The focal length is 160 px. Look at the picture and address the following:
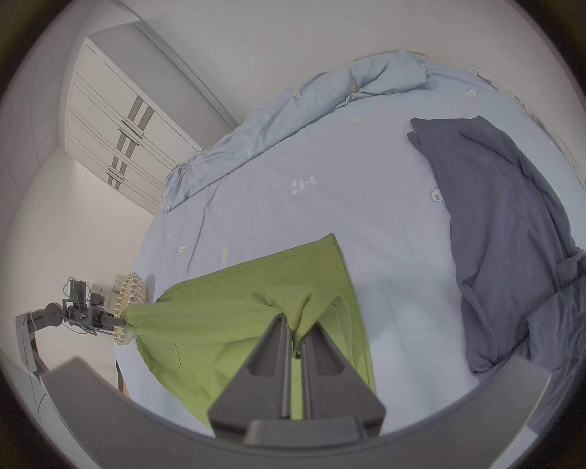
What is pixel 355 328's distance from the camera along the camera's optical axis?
0.137m

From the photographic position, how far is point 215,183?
1.739 feet

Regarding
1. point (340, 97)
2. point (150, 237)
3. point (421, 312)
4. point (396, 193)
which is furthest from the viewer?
point (150, 237)

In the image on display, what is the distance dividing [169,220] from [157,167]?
3.200 feet

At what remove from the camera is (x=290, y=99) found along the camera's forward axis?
0.414 meters

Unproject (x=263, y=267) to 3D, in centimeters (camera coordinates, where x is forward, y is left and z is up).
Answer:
(23.3, 4.4, -4.9)

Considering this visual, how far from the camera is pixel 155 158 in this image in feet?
3.363

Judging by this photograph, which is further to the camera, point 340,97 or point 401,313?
point 340,97

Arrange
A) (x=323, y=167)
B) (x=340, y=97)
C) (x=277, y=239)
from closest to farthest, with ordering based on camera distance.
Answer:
1. (x=277, y=239)
2. (x=323, y=167)
3. (x=340, y=97)

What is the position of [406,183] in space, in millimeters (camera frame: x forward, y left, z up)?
(185, -159, 71)

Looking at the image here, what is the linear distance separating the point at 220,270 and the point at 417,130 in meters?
0.448

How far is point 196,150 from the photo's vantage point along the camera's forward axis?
1.000m

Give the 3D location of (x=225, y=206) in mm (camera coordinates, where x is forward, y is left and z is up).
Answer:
(394, 178, 73)

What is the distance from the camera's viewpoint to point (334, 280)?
0.173m

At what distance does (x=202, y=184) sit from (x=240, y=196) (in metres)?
0.331

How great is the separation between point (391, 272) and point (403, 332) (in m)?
0.063

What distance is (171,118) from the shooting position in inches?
29.71

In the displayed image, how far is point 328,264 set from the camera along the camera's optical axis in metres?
0.185

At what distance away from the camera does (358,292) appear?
15.8cm

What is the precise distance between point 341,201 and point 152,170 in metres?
1.781

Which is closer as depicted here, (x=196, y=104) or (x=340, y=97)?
(x=340, y=97)

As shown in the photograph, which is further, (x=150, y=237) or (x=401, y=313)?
(x=150, y=237)

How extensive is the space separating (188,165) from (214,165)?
44.0 cm
